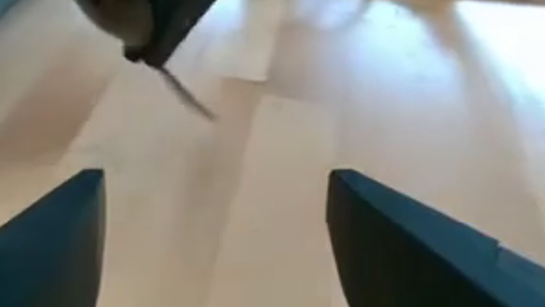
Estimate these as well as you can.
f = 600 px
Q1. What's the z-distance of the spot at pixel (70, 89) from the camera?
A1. About 0.350 metres from the camera.

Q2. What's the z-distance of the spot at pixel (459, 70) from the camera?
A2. About 0.401 metres.

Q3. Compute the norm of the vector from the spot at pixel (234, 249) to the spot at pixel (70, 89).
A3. Somewhere around 0.157 metres.

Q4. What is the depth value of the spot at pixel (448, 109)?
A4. 0.368 metres from the camera.

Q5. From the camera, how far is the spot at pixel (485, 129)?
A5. 0.355 metres or so.

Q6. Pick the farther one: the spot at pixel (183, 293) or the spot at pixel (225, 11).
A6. The spot at pixel (225, 11) is the farther one.

